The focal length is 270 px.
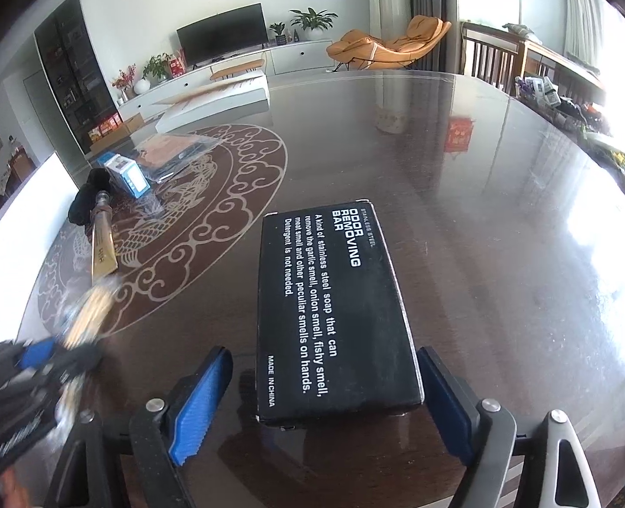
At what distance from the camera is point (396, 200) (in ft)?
0.61

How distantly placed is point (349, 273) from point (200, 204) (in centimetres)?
16.5

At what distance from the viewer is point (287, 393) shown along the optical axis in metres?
0.08

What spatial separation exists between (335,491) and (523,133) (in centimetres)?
43.5

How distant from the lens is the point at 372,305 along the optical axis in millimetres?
98

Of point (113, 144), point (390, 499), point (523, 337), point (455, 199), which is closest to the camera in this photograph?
point (390, 499)

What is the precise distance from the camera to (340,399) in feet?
0.25

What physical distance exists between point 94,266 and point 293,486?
0.778ft

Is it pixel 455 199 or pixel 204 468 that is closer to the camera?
pixel 204 468

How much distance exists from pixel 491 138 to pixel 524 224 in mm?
153

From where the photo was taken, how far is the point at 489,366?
10.4cm

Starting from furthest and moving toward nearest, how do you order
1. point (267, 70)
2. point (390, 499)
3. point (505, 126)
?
1. point (267, 70)
2. point (505, 126)
3. point (390, 499)

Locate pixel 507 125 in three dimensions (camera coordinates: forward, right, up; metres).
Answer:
(0.273, 0.275, 0.194)

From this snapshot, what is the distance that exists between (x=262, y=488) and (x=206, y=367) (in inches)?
2.50

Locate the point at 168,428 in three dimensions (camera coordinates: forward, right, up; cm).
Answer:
(5.7, -4.3, -5.0)

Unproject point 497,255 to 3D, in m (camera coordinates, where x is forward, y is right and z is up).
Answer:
(0.144, 0.120, 0.002)

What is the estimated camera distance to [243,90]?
0.38 m

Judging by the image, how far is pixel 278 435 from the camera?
10.0 centimetres

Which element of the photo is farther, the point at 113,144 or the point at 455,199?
the point at 113,144

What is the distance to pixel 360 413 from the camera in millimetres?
74

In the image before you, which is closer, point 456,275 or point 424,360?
point 424,360

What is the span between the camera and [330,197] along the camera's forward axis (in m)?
0.20
